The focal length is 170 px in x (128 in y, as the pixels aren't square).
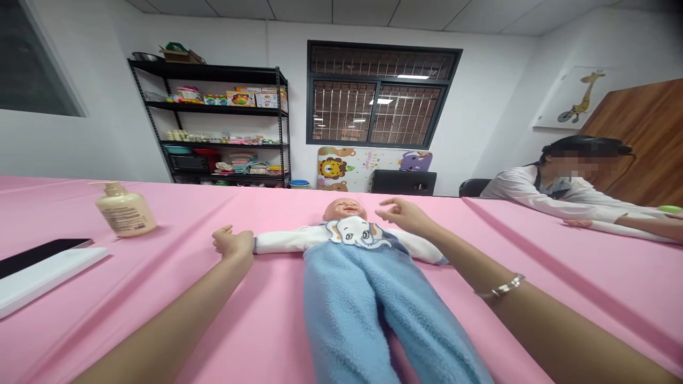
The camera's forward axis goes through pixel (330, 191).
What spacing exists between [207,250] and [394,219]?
40.8cm

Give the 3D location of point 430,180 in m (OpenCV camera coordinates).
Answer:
(1.504, -0.221, 2.558)

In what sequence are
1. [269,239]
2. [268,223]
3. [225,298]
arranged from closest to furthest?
1. [225,298]
2. [269,239]
3. [268,223]

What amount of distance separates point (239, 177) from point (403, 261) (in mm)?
2552

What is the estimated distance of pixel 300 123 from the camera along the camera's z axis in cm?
212.3

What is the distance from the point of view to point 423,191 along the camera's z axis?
2.55m

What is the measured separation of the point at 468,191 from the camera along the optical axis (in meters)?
1.29

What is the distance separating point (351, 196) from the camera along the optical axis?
75.7 centimetres

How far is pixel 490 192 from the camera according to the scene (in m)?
1.11

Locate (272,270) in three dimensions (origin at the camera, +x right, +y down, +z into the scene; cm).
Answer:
(-11.1, 20.3, 32.9)

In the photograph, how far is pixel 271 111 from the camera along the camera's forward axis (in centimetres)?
178.1

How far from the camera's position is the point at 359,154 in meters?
2.35

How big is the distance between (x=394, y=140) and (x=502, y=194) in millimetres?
1980

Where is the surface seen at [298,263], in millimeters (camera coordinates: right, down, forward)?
(-65, 200, 356)

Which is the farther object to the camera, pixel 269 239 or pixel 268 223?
pixel 268 223

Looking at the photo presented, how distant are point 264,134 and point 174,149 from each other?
1.22 metres

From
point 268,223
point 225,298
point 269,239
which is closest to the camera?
point 225,298

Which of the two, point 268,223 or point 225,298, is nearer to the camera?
point 225,298

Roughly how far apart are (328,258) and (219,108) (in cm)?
262.9

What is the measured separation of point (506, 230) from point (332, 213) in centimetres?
55.3

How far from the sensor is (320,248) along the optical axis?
305mm

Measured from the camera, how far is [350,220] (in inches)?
13.62

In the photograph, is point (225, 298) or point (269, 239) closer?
point (225, 298)
